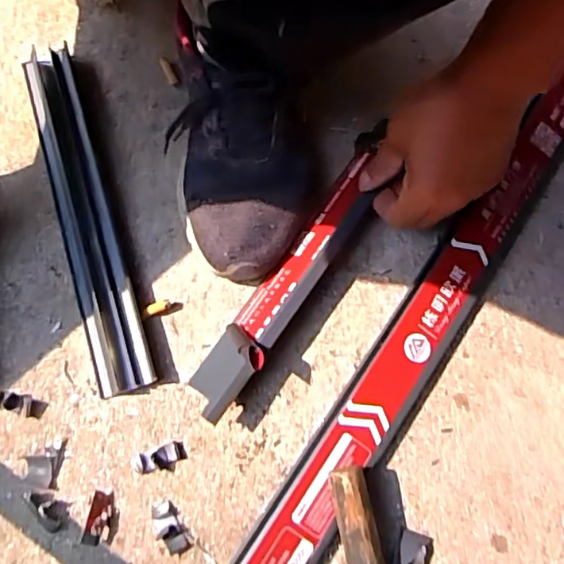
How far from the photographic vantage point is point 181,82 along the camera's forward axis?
0.544m

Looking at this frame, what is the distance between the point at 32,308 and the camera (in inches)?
18.69

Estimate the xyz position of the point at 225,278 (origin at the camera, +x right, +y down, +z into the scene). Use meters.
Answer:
(-0.048, -0.003, 0.488)

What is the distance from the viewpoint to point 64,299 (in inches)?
18.82

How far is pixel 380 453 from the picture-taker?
0.439 m

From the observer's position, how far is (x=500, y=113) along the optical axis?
0.389 metres

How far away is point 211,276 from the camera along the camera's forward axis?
1.606 ft

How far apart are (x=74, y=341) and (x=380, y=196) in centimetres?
27.7

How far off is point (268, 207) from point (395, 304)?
0.134 meters

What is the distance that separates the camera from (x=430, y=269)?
0.482m

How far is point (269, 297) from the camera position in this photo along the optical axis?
0.471 meters

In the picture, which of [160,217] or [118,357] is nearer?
[118,357]

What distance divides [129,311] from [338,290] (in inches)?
6.80

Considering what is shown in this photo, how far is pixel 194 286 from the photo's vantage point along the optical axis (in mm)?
487

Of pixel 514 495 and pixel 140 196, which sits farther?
pixel 140 196

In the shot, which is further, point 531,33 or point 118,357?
point 118,357

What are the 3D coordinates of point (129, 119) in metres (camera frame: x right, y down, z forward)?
(-0.140, -0.149, 0.536)

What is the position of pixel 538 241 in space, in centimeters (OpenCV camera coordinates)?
(22.8, -3.6, 51.6)

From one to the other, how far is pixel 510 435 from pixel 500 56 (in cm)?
28.3

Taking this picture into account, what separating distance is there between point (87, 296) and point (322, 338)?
0.195 meters

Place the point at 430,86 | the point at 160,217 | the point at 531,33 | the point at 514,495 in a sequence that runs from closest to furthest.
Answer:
1. the point at 531,33
2. the point at 430,86
3. the point at 514,495
4. the point at 160,217

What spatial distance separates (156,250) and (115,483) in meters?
0.188

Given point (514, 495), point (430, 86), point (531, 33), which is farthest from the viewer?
point (514, 495)
